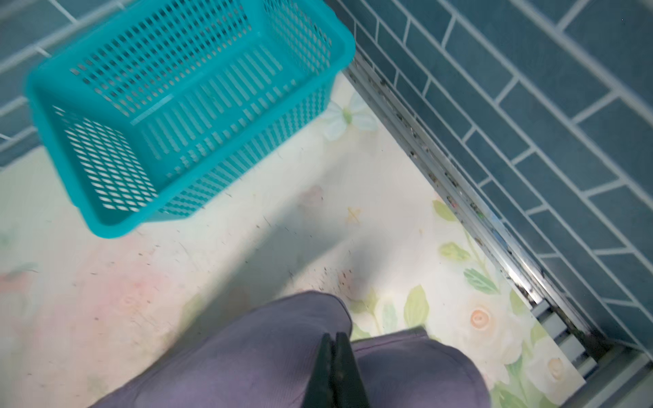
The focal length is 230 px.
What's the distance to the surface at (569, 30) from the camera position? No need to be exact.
~18 cm
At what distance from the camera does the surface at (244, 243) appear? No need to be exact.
~34 cm
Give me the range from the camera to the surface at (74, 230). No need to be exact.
~36 cm
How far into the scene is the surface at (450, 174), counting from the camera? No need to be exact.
~39 cm
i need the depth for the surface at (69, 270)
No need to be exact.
~34 cm
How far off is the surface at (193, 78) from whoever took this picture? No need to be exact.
~40 cm
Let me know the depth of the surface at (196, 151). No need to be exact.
~37 cm
